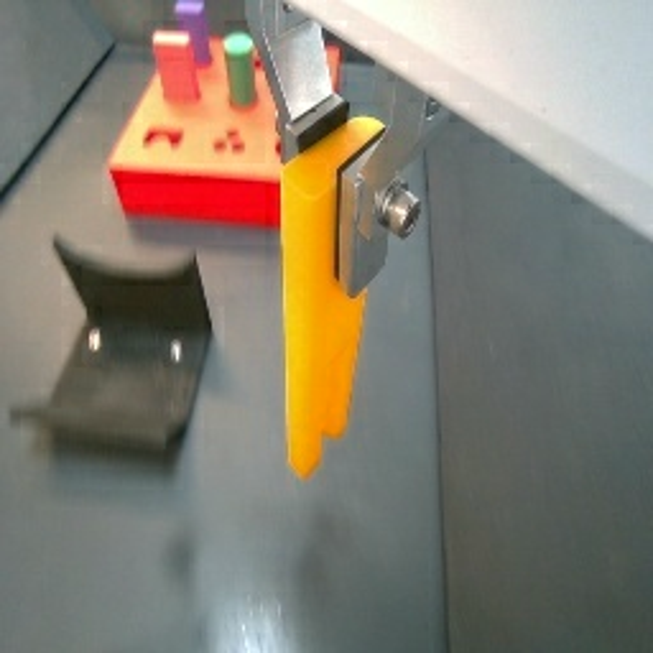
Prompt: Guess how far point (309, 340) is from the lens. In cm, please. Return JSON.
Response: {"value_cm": 17.3}

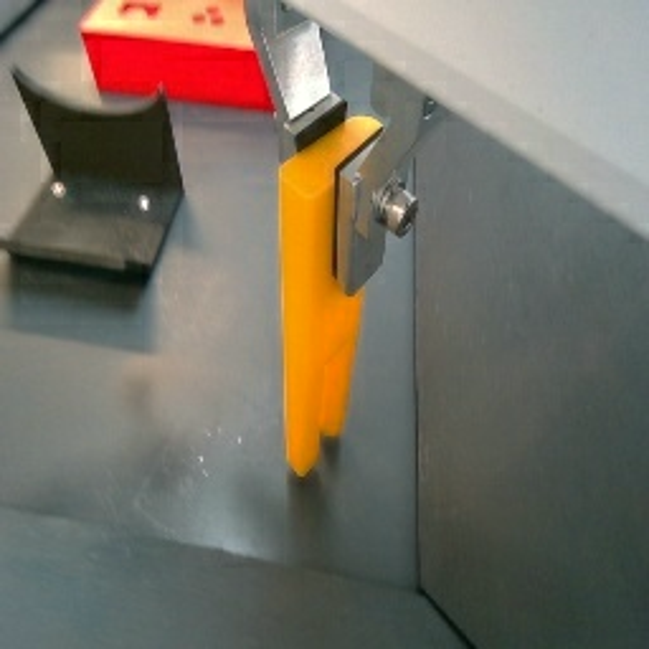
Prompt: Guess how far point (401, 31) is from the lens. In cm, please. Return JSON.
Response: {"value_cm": 7.3}

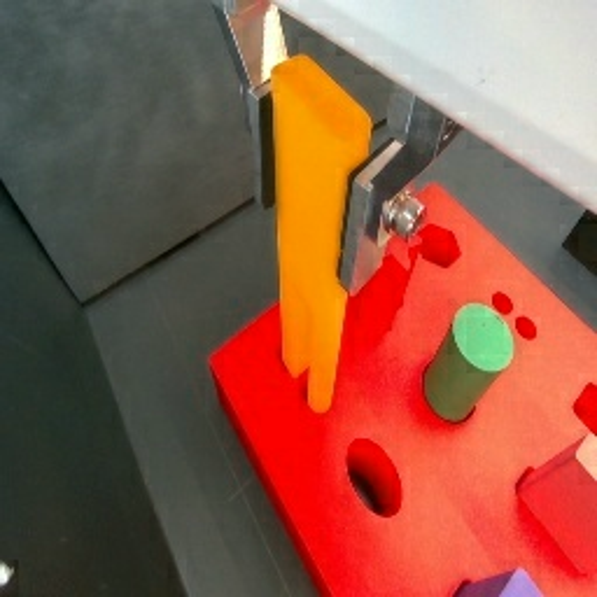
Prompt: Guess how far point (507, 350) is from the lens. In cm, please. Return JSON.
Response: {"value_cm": 19.2}

